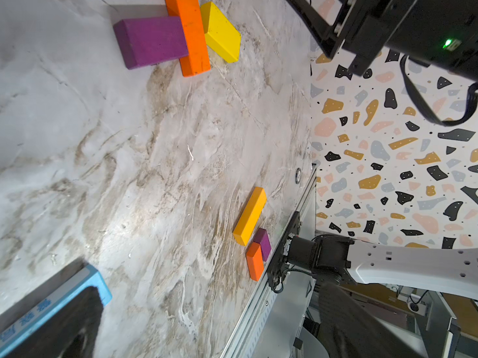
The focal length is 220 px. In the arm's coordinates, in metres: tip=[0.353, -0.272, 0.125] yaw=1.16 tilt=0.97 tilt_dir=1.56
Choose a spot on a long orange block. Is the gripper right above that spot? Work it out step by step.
Long orange block: pixel (254, 253)
Spot straight below the gripper: (89, 231)
Offset right in the picture ≈ 0.254 m
Offset up in the picture ≈ -0.120 m
Picture right, in the arm's axes = (cos(yaw), sin(yaw)) = (cos(1.16), sin(1.16)) = (0.399, 0.917)
Picture up, in the arm's axes = (-sin(yaw), cos(yaw)) = (-0.917, 0.399)
Move = offset right × picture right + offset up × picture up = 0.254 × (0.399, 0.917) + (-0.120) × (-0.917, 0.399) = (0.211, 0.185) m
New position = tip + move = (0.353, -0.272) + (0.211, 0.185) = (0.564, -0.087) m
Length of the move = √(0.211² + 0.185²) = 0.281 m
Lined up (within 0.02 m)? 0.281 ≥ 0.02, so no
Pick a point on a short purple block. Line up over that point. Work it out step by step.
Short purple block: pixel (152, 39)
Spot straight below the gripper: (89, 231)
Offset right in the picture ≈ 0.048 m
Offset up in the picture ≈ 0.133 m
Picture right, in the arm's axes = (cos(yaw), sin(yaw)) = (cos(1.16), sin(1.16)) = (0.399, 0.917)
Picture up, in the arm's axes = (-sin(yaw), cos(yaw)) = (-0.917, 0.399)
Move = offset right × picture right + offset up × picture up = 0.048 × (0.399, 0.917) + 0.133 × (-0.917, 0.399) = (-0.103, 0.097) m
New position = tip + move = (0.353, -0.272) + (-0.103, 0.097) = (0.250, -0.175) m
Length of the move = √((-0.103)² + 0.097²) = 0.141 m
Lined up already (within 0.02 m)? 0.141 ≥ 0.02, so no
